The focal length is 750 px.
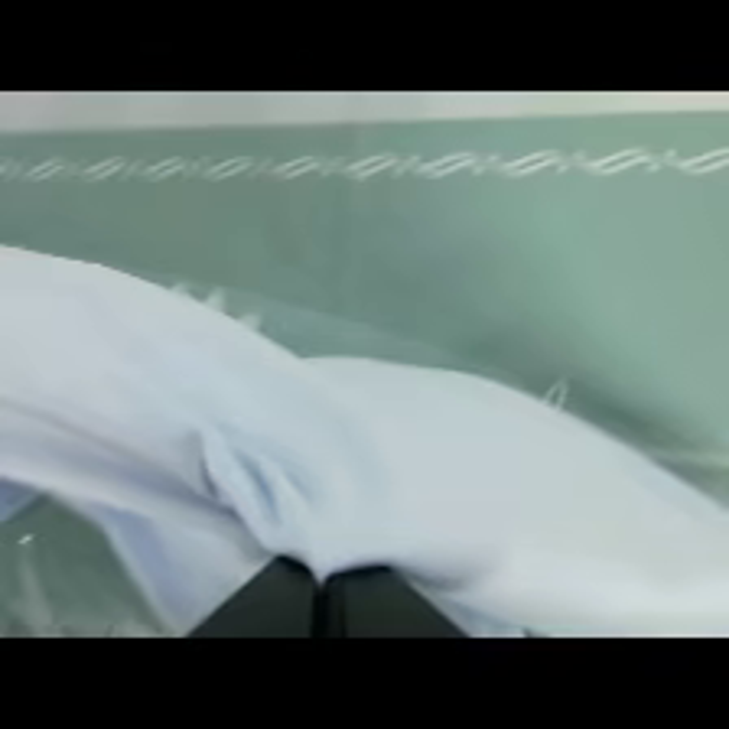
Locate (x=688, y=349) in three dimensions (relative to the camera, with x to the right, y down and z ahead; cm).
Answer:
(15.2, -2.3, 30.7)

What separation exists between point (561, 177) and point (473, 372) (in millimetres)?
91

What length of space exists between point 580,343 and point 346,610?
0.215 metres

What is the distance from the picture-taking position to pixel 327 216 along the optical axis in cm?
35.1

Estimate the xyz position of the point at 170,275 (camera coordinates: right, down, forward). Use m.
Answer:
(-0.074, -0.066, 0.380)

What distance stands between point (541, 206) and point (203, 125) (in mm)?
167

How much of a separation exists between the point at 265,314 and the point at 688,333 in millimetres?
188

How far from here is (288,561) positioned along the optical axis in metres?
0.167

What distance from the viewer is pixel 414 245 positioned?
339mm

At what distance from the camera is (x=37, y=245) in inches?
15.88

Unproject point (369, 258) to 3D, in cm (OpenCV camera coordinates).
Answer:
(2.5, -6.8, 34.6)

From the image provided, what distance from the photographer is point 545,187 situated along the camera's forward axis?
12.58 inches

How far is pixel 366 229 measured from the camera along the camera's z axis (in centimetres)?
34.6

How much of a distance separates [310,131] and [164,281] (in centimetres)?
10.4

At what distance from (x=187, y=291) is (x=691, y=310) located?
231mm

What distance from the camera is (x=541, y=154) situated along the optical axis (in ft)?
1.047

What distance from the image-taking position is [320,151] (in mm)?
349

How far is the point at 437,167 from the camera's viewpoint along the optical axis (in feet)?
1.093
